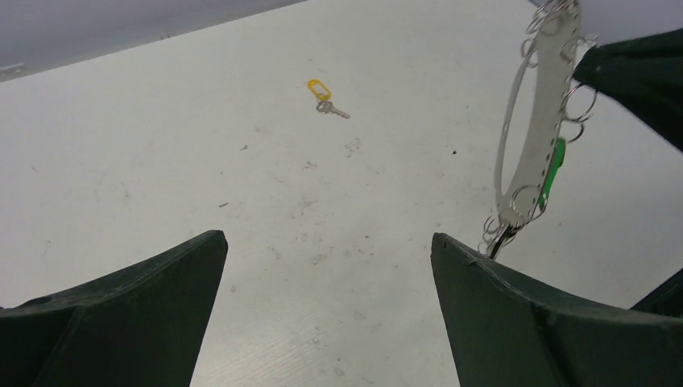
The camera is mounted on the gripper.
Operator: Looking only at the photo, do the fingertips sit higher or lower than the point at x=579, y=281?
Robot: Higher
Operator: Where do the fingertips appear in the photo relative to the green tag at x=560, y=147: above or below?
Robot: Below
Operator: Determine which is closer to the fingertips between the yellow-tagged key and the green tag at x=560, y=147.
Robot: The green tag
